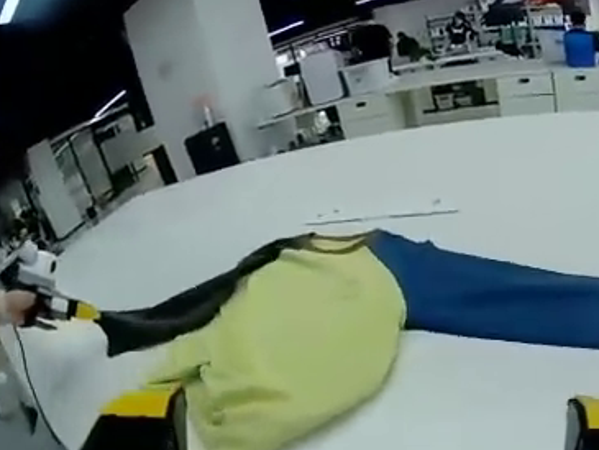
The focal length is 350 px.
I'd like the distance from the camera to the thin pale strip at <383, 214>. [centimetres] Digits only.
60.5
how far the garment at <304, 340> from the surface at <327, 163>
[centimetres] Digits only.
72.2
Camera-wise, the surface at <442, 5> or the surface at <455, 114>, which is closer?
surface at <455, 114>
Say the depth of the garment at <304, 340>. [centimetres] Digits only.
38.4
